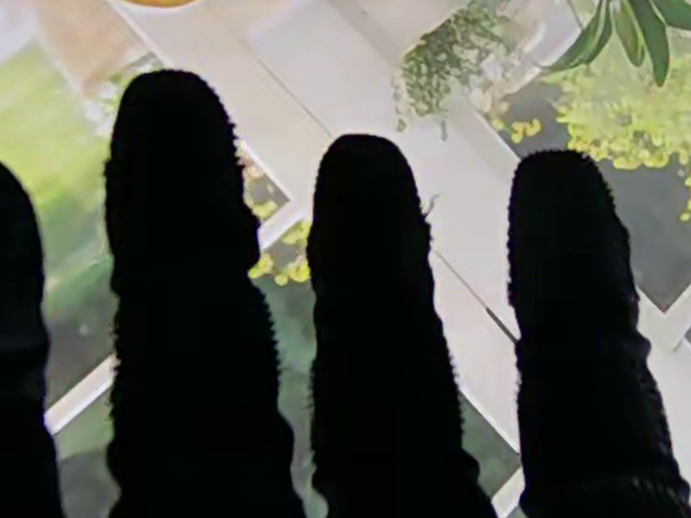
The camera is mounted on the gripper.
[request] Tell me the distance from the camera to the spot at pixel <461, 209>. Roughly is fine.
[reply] 549 mm
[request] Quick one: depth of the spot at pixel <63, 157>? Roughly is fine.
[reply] 496 mm
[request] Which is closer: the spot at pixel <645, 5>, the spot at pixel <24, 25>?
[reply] the spot at pixel <24, 25>
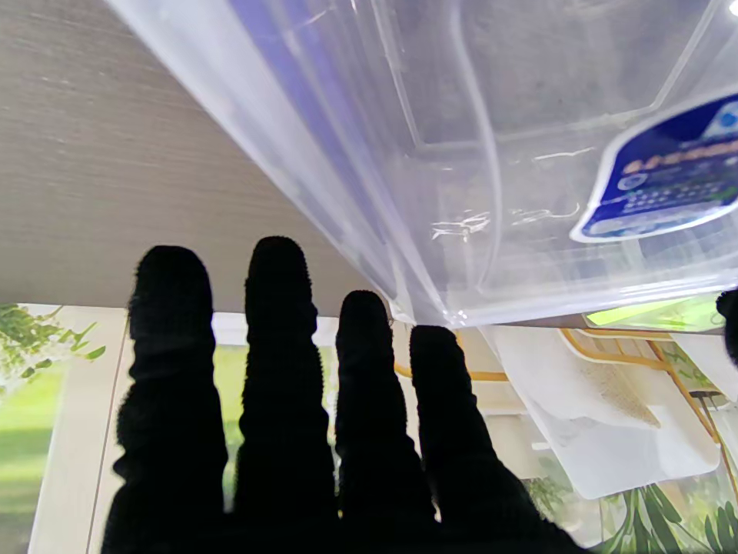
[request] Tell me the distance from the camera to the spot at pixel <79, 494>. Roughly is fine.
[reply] 331 mm
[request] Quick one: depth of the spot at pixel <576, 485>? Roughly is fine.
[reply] 480 mm
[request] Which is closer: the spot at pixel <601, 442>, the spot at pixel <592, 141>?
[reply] the spot at pixel <592, 141>
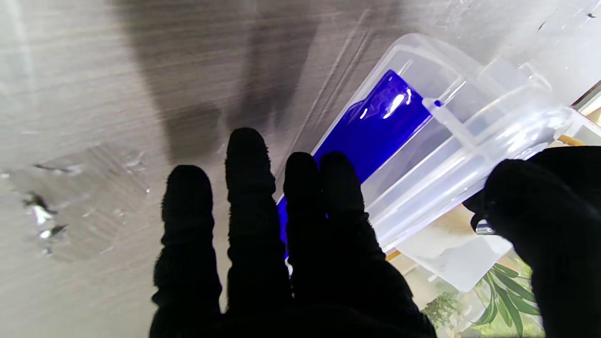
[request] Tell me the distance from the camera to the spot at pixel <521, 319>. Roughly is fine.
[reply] 486 mm
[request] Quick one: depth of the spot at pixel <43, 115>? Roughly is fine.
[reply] 84 mm
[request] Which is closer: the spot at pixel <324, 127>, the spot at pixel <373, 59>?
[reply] the spot at pixel <373, 59>
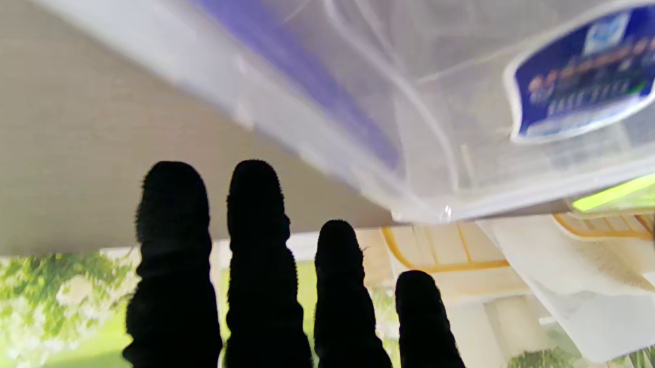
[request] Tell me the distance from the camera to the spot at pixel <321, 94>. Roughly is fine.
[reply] 192 mm
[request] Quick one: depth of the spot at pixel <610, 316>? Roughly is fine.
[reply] 476 mm
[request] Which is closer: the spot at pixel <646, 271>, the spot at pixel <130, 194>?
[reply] the spot at pixel <130, 194>
